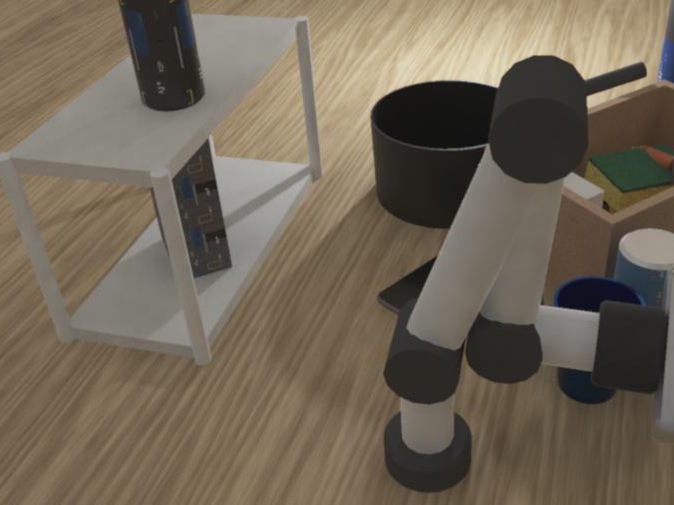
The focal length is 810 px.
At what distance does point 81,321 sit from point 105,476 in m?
0.215

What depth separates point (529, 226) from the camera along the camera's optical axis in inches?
21.46

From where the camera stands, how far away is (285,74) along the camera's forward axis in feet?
4.760

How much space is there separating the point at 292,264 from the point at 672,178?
18.39 inches

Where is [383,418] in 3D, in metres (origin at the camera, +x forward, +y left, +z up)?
(0.775, -0.045, -0.159)

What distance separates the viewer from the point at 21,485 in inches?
29.29

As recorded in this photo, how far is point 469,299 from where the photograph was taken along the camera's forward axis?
584 millimetres

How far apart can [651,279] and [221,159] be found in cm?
65.0

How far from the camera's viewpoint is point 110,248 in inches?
41.05

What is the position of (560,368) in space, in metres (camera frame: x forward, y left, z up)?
(0.769, -0.213, -0.111)

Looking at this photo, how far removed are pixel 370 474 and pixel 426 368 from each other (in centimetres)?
15.6

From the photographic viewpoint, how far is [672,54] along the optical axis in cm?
107.0

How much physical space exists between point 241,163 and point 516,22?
71.7 cm

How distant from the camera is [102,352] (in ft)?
2.898

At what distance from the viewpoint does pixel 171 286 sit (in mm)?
942

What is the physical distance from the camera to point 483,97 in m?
1.105

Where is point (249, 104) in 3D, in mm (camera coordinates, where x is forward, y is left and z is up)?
(1360, 147, 247)
